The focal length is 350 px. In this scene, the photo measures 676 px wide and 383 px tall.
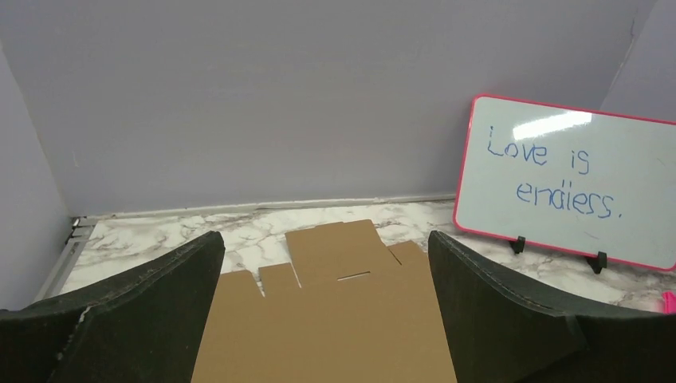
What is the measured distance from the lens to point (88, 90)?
1.801 ft

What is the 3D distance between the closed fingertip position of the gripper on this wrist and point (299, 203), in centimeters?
60.9

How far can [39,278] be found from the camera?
1.747 feet

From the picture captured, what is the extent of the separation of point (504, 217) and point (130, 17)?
2.418ft

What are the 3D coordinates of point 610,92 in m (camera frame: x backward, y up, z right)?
(-0.830, 0.249, 0.654)

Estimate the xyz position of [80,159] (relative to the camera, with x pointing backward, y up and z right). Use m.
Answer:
(-0.603, 0.064, -0.461)

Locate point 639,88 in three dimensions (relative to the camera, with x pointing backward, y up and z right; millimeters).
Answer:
(-769, 240, 672)

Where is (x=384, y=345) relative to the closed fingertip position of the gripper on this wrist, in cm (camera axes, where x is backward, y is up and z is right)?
(-32.4, -18.8, 6.7)

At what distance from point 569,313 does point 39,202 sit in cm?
72.1

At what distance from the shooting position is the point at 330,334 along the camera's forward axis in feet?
1.57

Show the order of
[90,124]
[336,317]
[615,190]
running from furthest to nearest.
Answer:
[615,190]
[90,124]
[336,317]

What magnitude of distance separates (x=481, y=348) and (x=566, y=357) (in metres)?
0.04

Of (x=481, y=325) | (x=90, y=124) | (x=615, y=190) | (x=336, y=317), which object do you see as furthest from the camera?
(x=615, y=190)

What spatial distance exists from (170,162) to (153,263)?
2.005 ft

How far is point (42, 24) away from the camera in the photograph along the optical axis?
1.606 feet

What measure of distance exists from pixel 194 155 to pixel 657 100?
3.194 ft

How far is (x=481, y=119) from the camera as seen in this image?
73.2 centimetres

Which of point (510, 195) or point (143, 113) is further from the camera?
point (510, 195)

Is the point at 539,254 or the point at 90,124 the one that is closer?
the point at 90,124

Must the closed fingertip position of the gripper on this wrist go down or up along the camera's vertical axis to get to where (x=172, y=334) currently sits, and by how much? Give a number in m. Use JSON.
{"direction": "down", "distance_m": 0.023}

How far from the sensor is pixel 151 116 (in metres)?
0.59

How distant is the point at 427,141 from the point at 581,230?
35.2 centimetres

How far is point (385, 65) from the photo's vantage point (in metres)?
0.65

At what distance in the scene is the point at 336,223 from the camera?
69.1cm

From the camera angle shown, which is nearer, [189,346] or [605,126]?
[189,346]

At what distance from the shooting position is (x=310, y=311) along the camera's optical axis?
0.51 metres

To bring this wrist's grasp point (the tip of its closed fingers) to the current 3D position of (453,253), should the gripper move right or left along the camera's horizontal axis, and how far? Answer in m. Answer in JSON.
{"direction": "right", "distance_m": 0.046}
